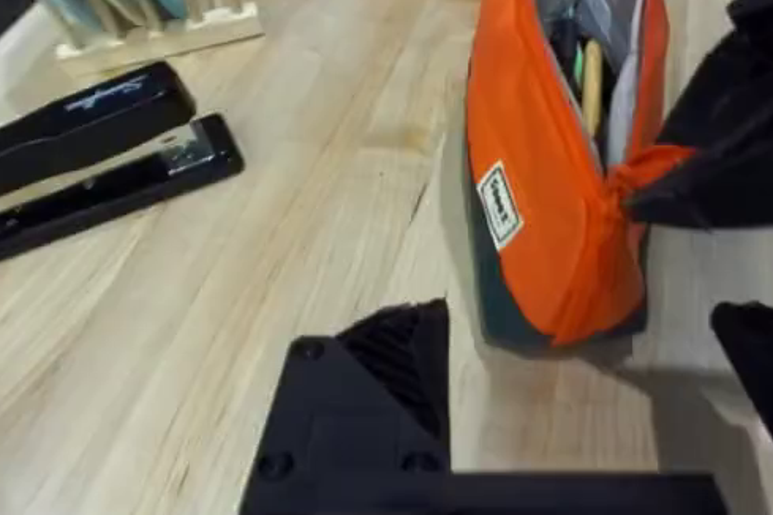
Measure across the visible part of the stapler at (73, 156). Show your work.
Physical size: about 6.5 cm
Edge pixels: (54, 103), (98, 224)
Size in pixels = sqrt((98 - 54)^2 + (224 - 103)^2) = 129 px
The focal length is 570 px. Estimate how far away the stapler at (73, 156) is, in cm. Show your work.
Depth = focal length * physical size / size in pixels = 570 * 6.5 / 129 = 28.7 cm
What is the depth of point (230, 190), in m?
0.326
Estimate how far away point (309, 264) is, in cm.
30.1
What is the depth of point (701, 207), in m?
0.156
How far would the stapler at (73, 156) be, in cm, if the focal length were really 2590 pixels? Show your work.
Depth = focal length * physical size / size in pixels = 2590 * 6.5 / 129 = 130.5 cm
